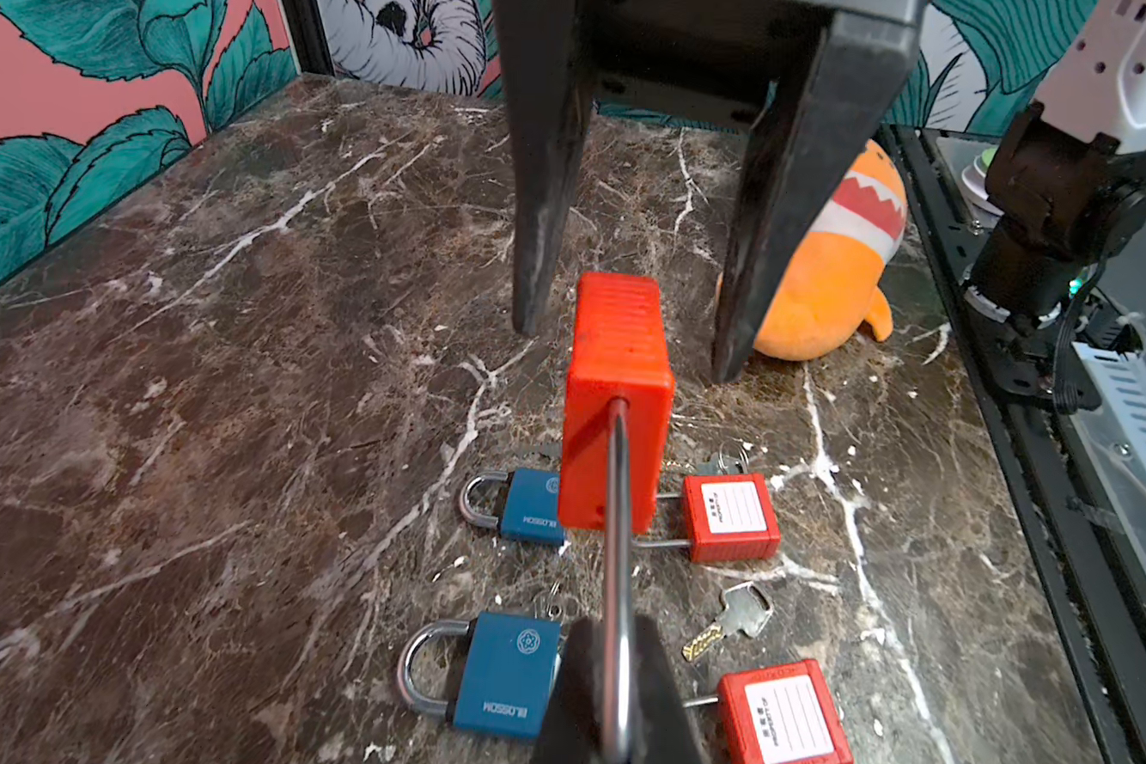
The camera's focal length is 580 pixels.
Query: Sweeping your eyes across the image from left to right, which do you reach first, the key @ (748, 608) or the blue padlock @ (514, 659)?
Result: The blue padlock.
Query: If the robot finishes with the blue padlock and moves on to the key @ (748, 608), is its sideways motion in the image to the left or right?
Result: Right.
